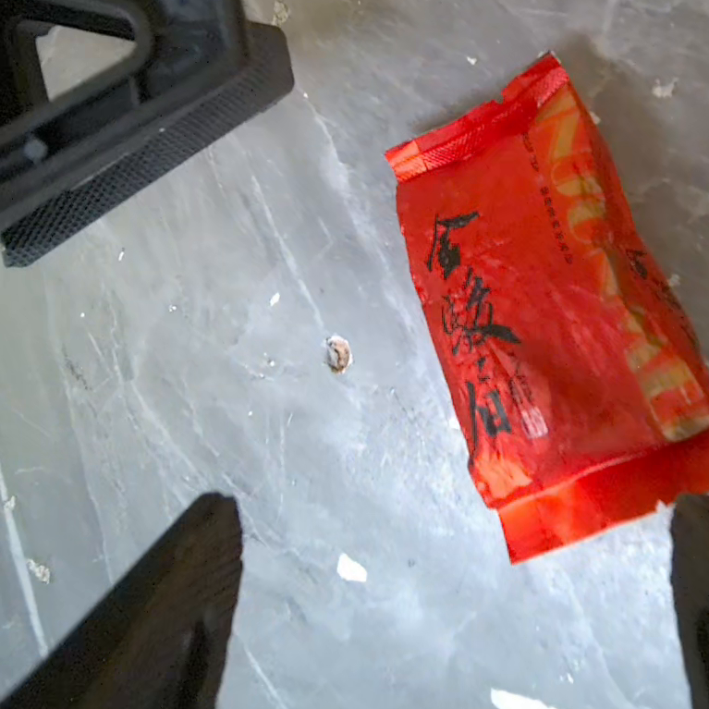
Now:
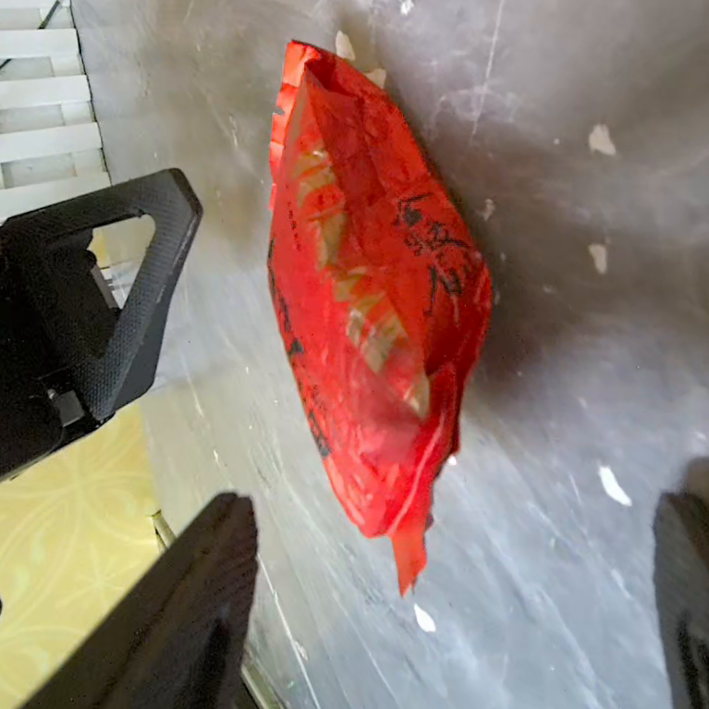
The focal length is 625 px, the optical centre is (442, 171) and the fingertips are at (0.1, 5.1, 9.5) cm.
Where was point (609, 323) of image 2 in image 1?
out of view
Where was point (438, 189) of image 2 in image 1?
[642, 248]
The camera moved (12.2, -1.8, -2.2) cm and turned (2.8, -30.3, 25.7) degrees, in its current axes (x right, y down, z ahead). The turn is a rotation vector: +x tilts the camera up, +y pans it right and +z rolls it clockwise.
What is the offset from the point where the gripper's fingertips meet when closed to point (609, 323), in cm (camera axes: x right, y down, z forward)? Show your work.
Match in image 1: out of view, so can't triangulate
Depth ≈ 10.4 cm
Right of the camera ≈ 2.8 cm
Down from the camera ≈ 2.3 cm
From the fingertips = (right, down, depth) - fingertips = (2.8, 2.3, 10.4) - (0.1, 5.1, 9.5) = (2.7, -2.8, 0.9) cm
Would closing now pinch that exact spot? no
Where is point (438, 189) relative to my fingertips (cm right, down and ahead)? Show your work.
Match in image 1: (642, 248)
Lens distortion: small
Corrected for the turn = (642, 248) rotated by (-2.8, 30.3, -25.7) degrees = (1158, 86)
Shift in x = 1158 - 438 = 720 px
Pixels from centre = 1158 - 442 = 716 px
Depth = (focal length * move right - pixels from centre * move ahead) / shift = (625 * 12.2 - 716 * (-2.2)) / 720 = (7625 - (-1575.2)) / 720 = 9200.2 / 720 = 12.8 cm
Right of the camera = (x - centre x) * depth / focal length = (438 - 442) * 12.8 / 625 = -0.1 cm
Down from the camera = (y - centre y) * depth / focal length = (189 - 171) * 12.8 / 625 = 0.4 cm
From the fingertips = (right, down, depth) - fingertips = (-0.1, 0.4, 12.8) - (0.1, 5.1, 9.5) = (-0.2, -4.7, 3.3) cm
Would closing now pinch that exact spot? no
